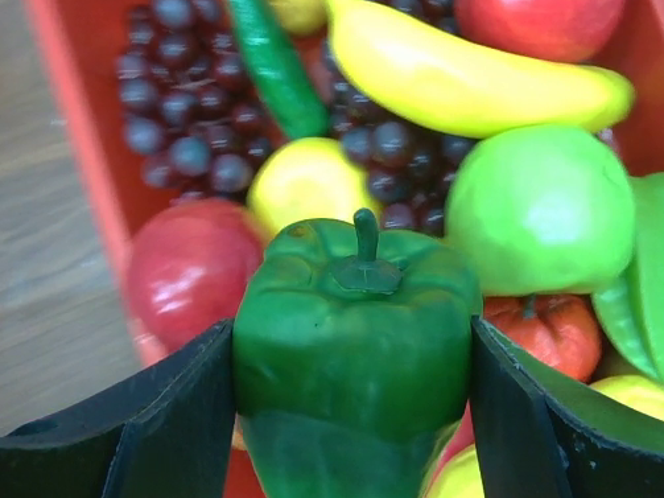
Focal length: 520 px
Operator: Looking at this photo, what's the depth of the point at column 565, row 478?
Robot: around 0.073 meters
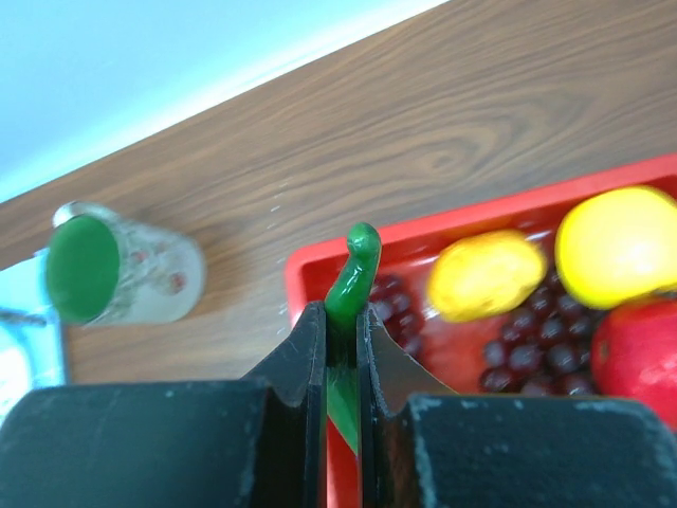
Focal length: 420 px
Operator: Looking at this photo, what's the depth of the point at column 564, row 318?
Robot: around 0.296 meters
